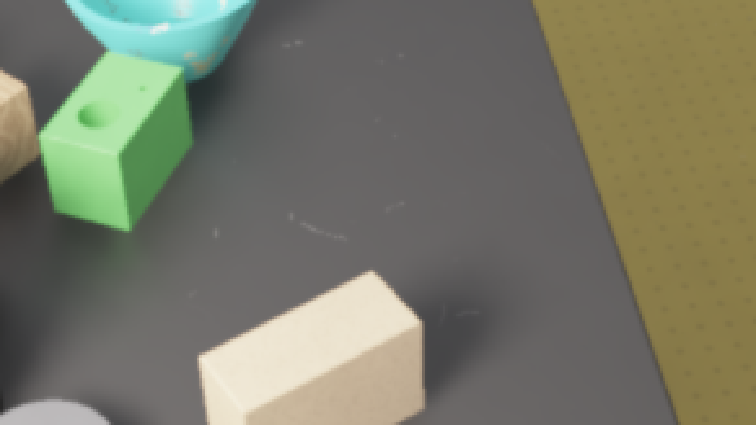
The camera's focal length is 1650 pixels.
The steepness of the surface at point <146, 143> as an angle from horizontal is 89°.
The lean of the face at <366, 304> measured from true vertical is 90°.
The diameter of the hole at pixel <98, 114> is 1.9 cm.
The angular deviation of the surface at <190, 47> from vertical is 26°.
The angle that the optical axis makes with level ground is 44°.
